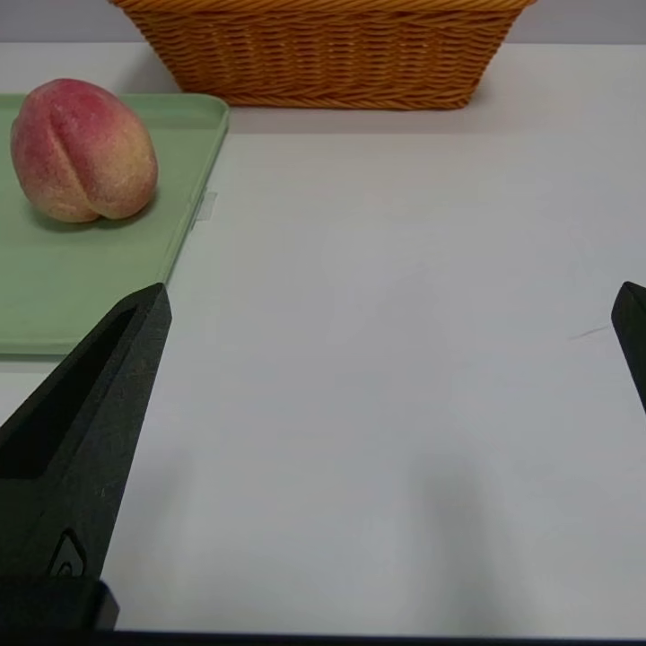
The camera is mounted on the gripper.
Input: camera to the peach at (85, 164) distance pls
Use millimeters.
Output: about 289 millimetres
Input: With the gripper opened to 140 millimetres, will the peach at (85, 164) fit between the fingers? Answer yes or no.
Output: yes
